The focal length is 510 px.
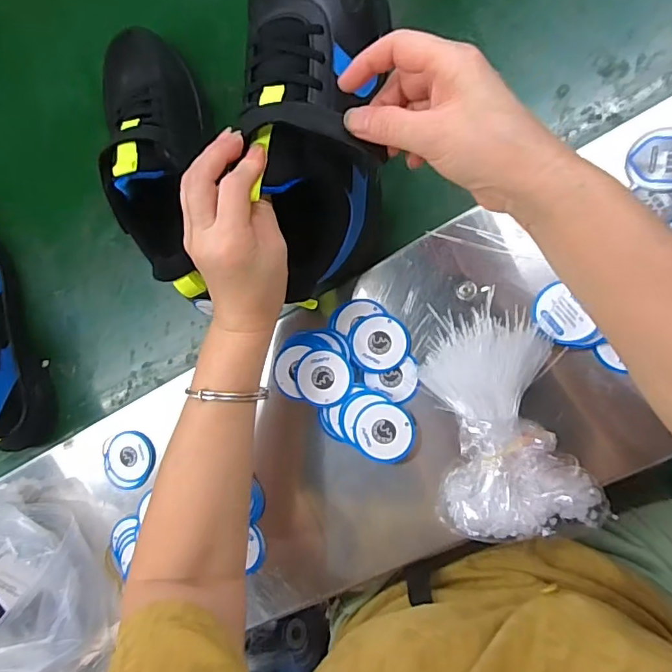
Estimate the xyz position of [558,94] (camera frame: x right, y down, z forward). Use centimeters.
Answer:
(18.7, -20.5, 45.3)

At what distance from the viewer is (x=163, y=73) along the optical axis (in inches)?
18.75

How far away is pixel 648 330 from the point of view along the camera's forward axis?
282 mm

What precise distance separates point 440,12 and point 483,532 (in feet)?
1.488

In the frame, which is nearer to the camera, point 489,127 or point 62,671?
point 489,127

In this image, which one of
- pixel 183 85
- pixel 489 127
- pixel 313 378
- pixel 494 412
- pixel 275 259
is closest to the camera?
pixel 489 127

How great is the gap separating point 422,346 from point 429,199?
141 millimetres

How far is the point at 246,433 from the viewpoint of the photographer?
1.273 ft

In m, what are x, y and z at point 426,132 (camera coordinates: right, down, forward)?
(0.048, -0.112, 0.285)

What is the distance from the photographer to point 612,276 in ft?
0.920

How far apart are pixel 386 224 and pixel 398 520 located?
0.338m

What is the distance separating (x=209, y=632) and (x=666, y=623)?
35.3cm

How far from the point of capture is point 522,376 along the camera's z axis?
15.55 inches

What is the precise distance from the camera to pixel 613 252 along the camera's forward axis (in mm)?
273

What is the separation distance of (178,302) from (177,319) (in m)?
0.017

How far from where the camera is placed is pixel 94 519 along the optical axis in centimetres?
51.1

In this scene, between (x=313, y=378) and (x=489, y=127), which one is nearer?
(x=489, y=127)

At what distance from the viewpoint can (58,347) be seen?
0.546 meters

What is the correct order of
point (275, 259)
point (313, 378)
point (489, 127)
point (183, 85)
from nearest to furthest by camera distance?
point (489, 127), point (275, 259), point (313, 378), point (183, 85)

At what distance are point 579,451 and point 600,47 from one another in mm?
362

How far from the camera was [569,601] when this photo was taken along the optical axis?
1.076ft

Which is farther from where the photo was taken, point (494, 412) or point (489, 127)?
point (494, 412)

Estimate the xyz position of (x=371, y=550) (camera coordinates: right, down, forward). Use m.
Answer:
(0.039, 0.246, 0.594)
